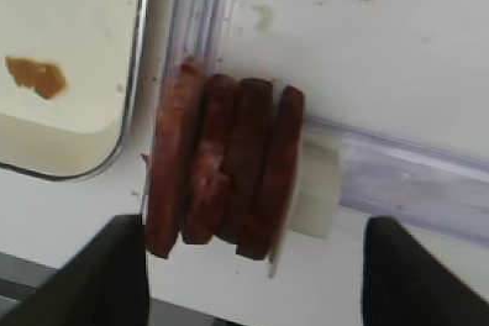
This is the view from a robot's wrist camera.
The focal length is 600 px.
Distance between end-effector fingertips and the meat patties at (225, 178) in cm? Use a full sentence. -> The Euclidean distance from the gripper fingertips to the meat patties at (225, 178) is 6.8 centimetres.
